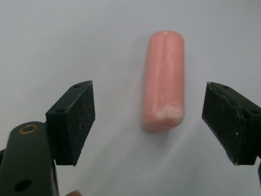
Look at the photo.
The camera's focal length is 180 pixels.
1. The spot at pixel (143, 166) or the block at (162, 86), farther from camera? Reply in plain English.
Ranking the spot at pixel (143, 166) and the block at (162, 86) by depth, the farther comes out as the spot at pixel (143, 166).
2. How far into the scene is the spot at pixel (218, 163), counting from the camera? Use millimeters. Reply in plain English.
Looking through the camera, the spot at pixel (218, 163) is about 159 mm away.
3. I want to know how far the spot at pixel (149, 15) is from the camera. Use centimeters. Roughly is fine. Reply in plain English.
Relative to the camera, the spot at pixel (149, 15) sits at a depth of 21 cm.
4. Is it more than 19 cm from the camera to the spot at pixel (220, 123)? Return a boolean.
false
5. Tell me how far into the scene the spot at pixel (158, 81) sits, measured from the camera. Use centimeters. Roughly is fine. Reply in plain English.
Seen from the camera, the spot at pixel (158, 81) lies at a depth of 13 cm.
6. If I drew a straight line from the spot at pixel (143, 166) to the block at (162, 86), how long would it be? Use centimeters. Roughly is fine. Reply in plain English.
The real-world distance between the spot at pixel (143, 166) and the block at (162, 86) is approximately 8 cm.
